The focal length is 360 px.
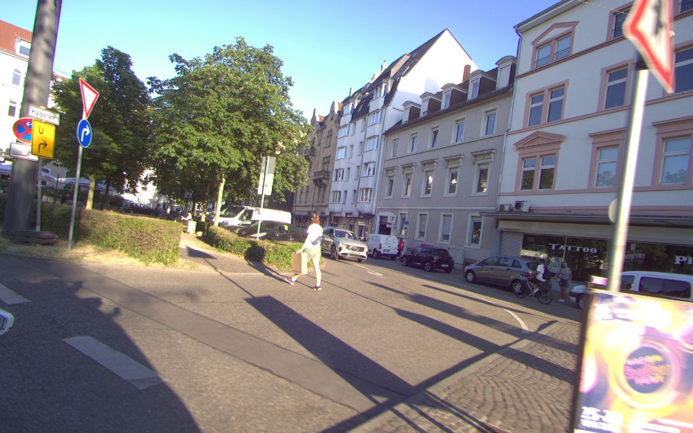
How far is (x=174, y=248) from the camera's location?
861 centimetres

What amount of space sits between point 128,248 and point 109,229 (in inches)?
38.9

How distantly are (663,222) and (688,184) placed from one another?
7.24ft

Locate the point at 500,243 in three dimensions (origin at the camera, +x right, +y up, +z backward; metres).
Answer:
(9.67, -1.06, -22.54)

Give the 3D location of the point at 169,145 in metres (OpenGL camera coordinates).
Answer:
(-7.19, 3.11, -14.32)

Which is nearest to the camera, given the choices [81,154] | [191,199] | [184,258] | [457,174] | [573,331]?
[573,331]

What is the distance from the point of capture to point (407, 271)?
1941 centimetres

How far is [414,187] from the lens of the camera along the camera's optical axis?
31.4 metres

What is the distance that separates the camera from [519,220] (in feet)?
69.7

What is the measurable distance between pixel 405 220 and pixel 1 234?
26652 millimetres

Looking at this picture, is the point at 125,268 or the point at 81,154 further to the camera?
the point at 81,154

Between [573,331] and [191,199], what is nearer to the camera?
[573,331]

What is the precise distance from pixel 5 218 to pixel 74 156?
37.0 ft

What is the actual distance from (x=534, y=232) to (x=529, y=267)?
5.46 m

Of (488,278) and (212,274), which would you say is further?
(488,278)

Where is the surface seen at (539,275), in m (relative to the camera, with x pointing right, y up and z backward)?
(7.48, -1.85, -13.88)

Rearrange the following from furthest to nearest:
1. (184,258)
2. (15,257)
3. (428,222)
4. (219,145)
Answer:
(428,222)
(219,145)
(184,258)
(15,257)

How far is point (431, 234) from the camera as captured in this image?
28.5m

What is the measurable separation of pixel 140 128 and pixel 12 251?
1571 cm

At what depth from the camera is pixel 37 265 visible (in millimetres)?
6647

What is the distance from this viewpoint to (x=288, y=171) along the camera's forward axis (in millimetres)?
18898

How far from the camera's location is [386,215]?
114 feet

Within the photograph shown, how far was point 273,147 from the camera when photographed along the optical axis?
620 inches
